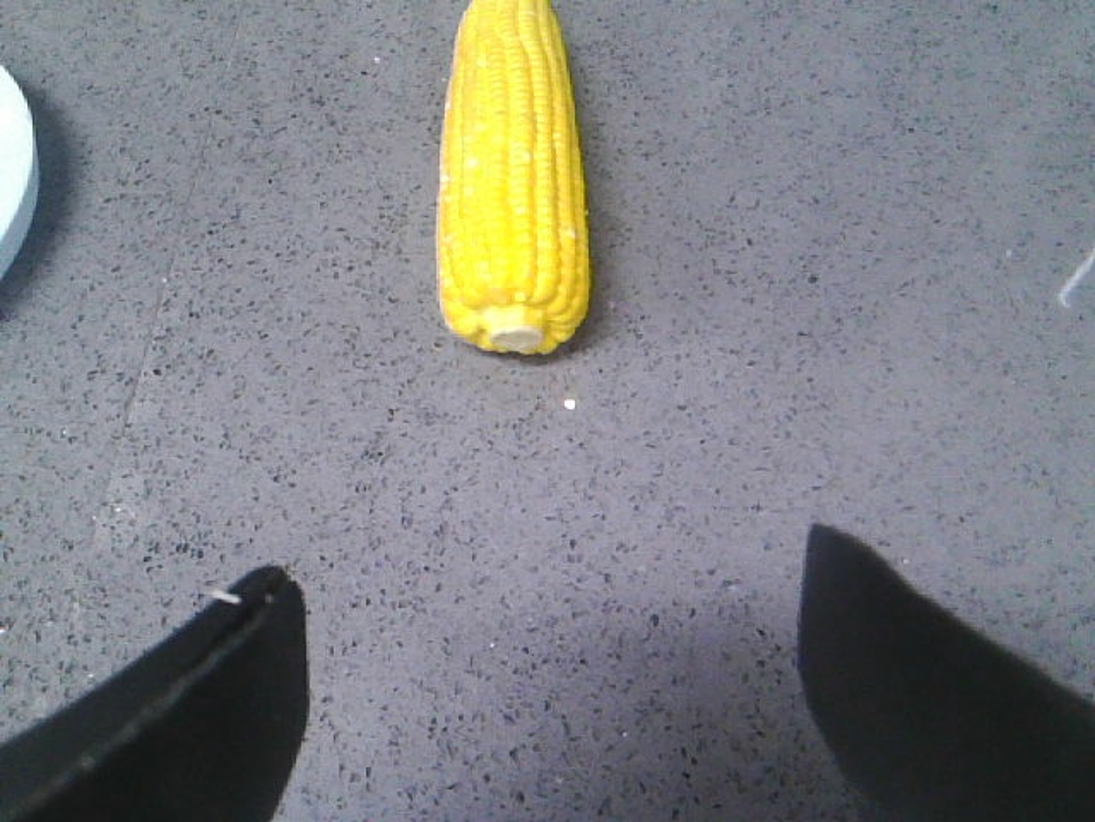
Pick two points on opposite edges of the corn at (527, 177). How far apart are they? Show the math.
Physical size ~ 4.9 cm
Endpoints: (440, 177), (582, 177)
Apparent size = 582 - 440 = 142 px
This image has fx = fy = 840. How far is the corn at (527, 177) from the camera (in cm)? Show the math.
Distance from the camera = focal length * physical size / apparent size = 840 * 4.9 / 142 = 29.0 cm
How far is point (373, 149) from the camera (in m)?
0.34
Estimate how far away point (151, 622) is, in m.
0.25
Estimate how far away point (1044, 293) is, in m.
0.30
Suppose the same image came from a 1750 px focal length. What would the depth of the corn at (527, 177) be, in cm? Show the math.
Distance from the camera = focal length * physical size / apparent size = 1750 * 4.9 / 142 = 60.4 cm
